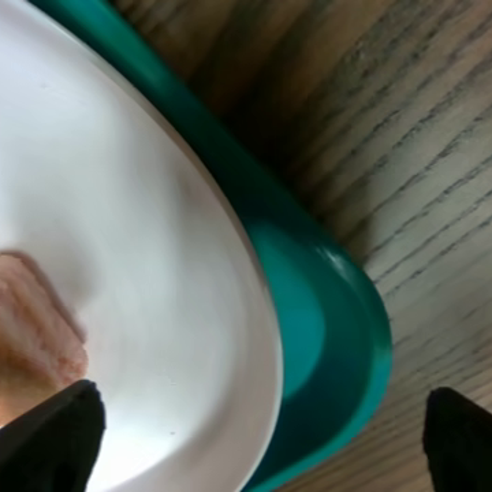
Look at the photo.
| sideways move to the plate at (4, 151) | Left 5.6 centimeters. |
| fingertip plane to the plate | 2.4 centimeters. |
